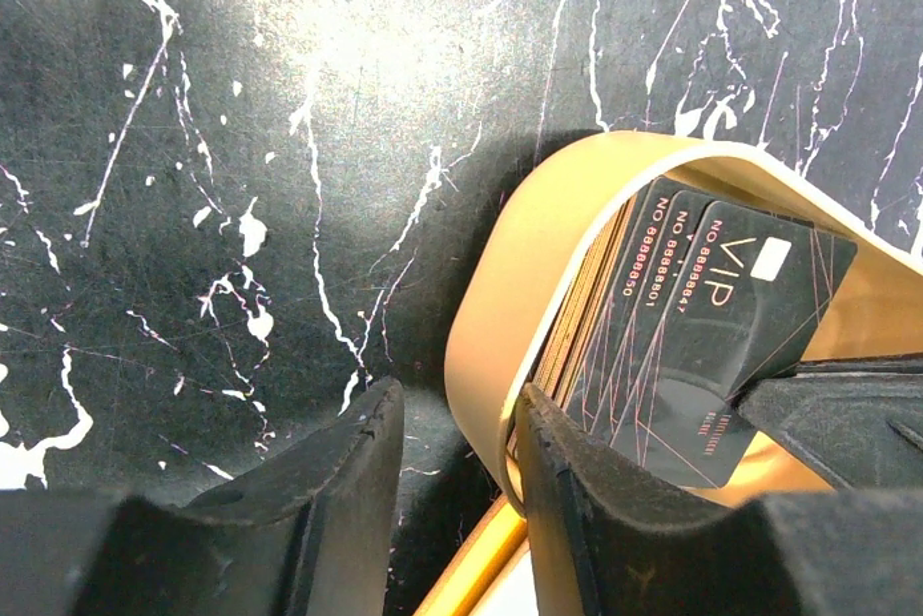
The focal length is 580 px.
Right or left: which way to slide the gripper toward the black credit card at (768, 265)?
From the hand's current position, the black credit card at (768, 265) is to the right.

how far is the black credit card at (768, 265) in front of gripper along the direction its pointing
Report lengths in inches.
In the gripper's forward direction, the gap from the tips to the black credit card at (768, 265) measures 1.1 inches.

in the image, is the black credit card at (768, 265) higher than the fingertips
Yes.

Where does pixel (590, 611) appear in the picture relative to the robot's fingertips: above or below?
In the picture, pixel (590, 611) is below the robot's fingertips.

